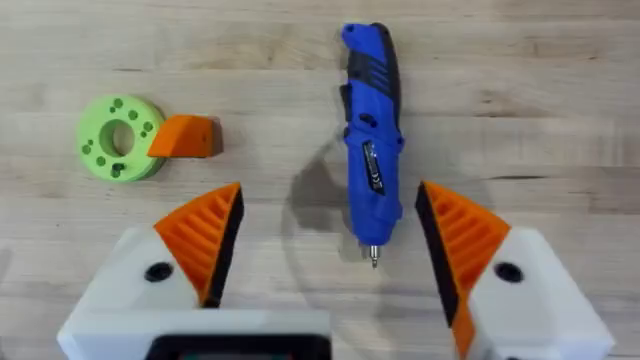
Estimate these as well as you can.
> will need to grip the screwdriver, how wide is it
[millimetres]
53
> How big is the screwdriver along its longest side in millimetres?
199
